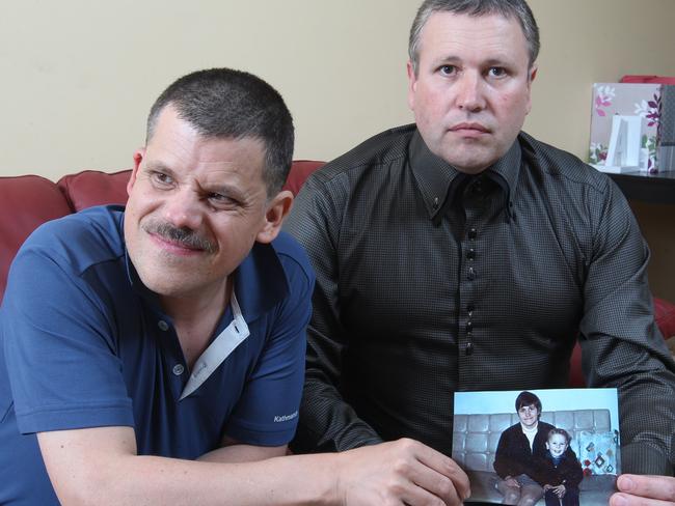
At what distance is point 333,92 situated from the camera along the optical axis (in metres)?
2.34

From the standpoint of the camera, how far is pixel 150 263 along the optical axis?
3.35 feet

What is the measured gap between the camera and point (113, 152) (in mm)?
1939

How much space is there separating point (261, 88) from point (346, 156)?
1.75ft

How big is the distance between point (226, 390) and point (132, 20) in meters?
1.08

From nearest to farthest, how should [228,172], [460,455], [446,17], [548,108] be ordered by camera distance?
1. [228,172]
2. [460,455]
3. [446,17]
4. [548,108]

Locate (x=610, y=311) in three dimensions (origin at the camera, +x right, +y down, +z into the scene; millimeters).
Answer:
(485, 104, 1459)

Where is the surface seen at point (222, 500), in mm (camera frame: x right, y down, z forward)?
(-133, 288, 954)

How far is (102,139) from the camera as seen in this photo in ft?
6.29

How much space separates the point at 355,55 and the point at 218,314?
4.53ft

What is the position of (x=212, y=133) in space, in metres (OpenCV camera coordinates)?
(-0.15, -0.15, 1.01)

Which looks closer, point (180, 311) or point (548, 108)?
point (180, 311)

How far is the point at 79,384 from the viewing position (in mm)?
957

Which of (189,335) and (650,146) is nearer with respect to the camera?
(189,335)

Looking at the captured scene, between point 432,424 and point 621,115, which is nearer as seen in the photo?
point 432,424

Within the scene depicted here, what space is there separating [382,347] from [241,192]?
0.59 metres

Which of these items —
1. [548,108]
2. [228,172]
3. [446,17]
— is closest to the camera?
[228,172]

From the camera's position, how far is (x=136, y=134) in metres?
1.96

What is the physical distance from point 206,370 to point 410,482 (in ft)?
1.07

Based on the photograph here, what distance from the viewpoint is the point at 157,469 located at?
0.95 meters

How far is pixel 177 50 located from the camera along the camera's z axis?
200 centimetres

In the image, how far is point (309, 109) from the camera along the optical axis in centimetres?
229

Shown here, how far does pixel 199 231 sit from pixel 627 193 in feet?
7.52
